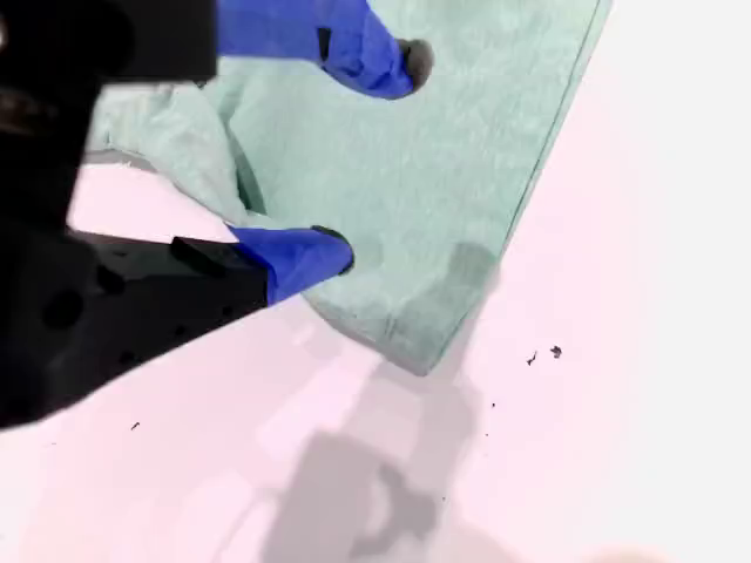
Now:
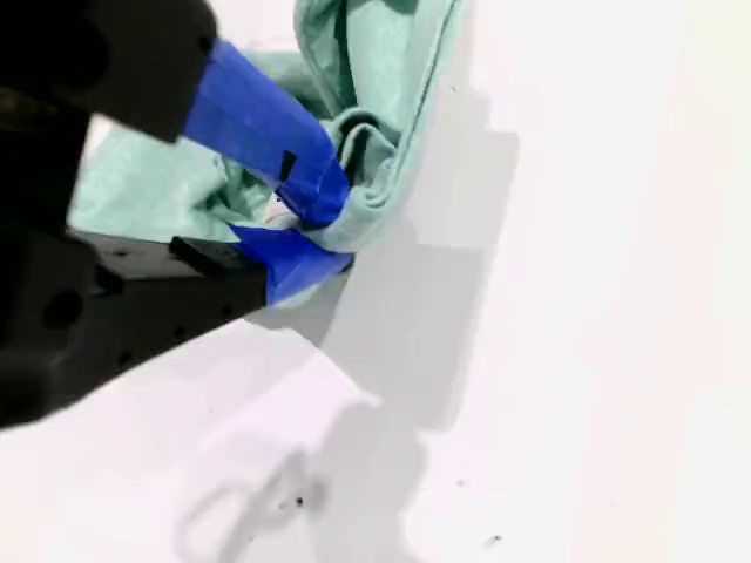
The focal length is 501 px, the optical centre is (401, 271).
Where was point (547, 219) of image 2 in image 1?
out of view
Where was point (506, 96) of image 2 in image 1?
out of view
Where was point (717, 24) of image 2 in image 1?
out of view
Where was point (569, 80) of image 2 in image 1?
out of view
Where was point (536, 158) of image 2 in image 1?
out of view
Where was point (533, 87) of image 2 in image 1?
out of view
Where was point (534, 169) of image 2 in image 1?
out of view
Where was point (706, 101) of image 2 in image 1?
out of view
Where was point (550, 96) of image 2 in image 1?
out of view
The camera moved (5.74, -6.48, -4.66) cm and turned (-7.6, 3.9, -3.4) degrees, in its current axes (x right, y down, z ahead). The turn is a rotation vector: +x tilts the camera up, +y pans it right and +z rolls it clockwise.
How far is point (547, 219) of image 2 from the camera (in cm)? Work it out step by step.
In image 1: out of view, so can't triangulate
Depth by eye ≈ 17.0 cm
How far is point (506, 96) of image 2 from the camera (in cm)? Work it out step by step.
In image 1: out of view, so can't triangulate
Depth by eye ≈ 18.5 cm
